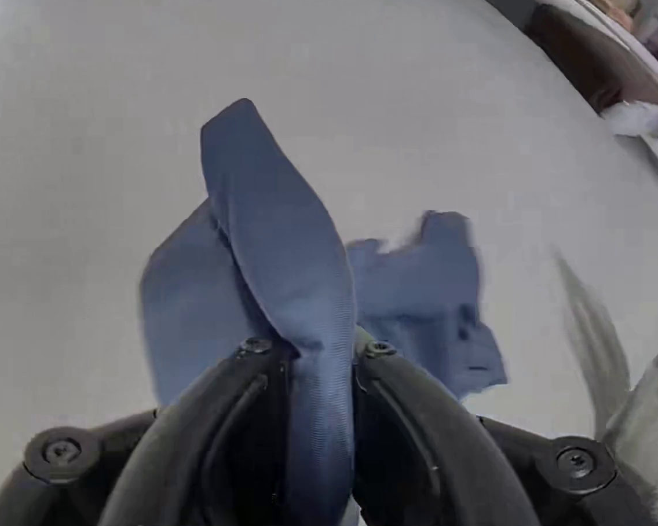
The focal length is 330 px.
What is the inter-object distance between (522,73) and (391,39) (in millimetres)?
324

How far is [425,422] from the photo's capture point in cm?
7.0

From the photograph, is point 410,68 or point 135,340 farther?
point 410,68

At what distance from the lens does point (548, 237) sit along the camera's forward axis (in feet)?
1.15

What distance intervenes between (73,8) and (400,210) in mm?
648

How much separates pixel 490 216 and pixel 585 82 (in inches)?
62.08

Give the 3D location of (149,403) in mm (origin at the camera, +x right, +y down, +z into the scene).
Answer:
(-122, 104, 198)

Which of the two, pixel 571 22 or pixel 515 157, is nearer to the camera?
pixel 515 157

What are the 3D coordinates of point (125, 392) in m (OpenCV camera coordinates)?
(-0.141, 0.099, 0.198)

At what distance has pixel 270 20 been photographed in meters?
0.41

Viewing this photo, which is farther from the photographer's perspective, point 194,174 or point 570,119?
point 570,119

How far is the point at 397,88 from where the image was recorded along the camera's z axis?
1.315 feet

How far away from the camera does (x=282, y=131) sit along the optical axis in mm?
323

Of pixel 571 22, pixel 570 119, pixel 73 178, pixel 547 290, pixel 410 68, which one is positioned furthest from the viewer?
pixel 571 22

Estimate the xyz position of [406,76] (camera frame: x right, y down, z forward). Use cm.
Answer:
(11.7, -27.0, 41.9)

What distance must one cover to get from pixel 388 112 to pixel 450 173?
11.0cm

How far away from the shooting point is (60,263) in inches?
8.60

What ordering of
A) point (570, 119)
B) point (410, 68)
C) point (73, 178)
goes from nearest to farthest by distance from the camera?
point (73, 178)
point (410, 68)
point (570, 119)

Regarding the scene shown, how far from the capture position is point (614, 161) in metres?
0.50

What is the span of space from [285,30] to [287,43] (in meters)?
0.04

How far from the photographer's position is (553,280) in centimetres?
32.2

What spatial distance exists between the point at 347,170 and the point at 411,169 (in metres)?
0.07

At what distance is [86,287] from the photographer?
21.9 cm
